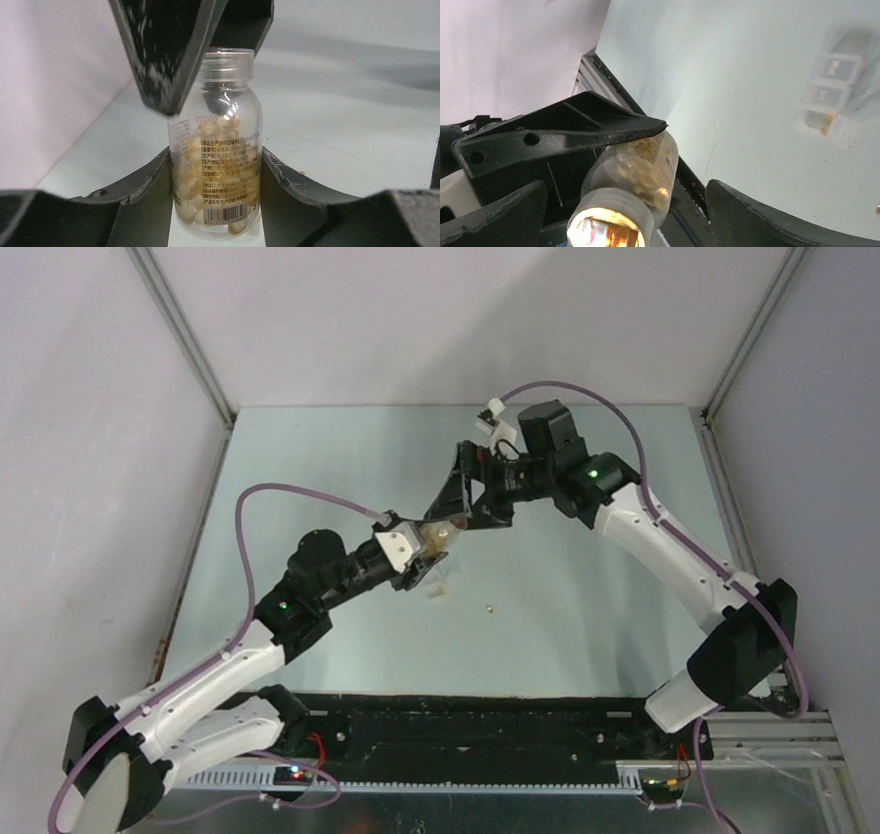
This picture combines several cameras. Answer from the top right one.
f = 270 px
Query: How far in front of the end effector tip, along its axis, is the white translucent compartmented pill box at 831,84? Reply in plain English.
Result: 16.7 cm forward.
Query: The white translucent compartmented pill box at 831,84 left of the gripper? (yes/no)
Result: No
